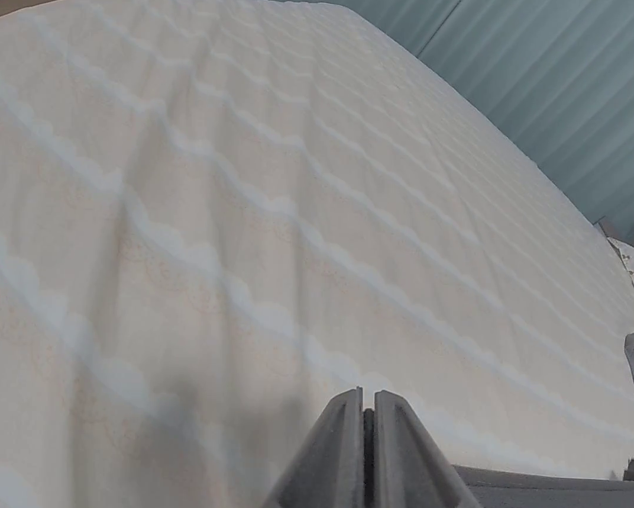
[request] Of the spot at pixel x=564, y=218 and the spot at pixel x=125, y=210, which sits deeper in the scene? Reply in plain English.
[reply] Looking at the spot at pixel x=564, y=218 and the spot at pixel x=125, y=210, the one further back is the spot at pixel x=564, y=218.
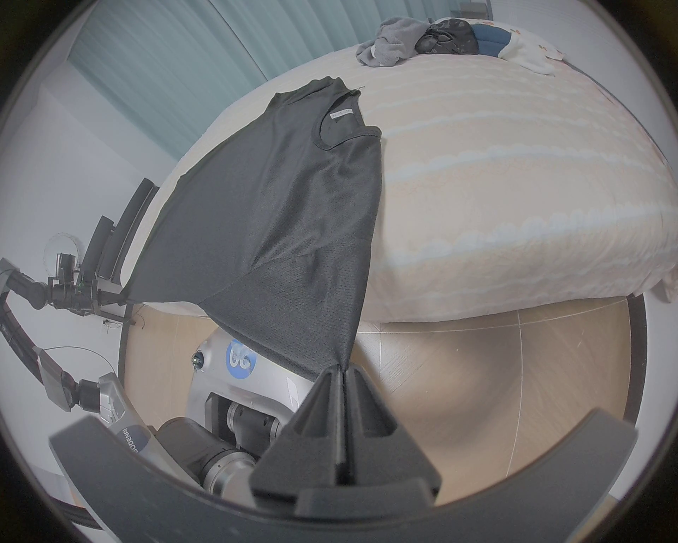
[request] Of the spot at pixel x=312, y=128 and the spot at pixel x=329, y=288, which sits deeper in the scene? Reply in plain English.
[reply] Looking at the spot at pixel x=312, y=128 and the spot at pixel x=329, y=288, the one further back is the spot at pixel x=312, y=128.
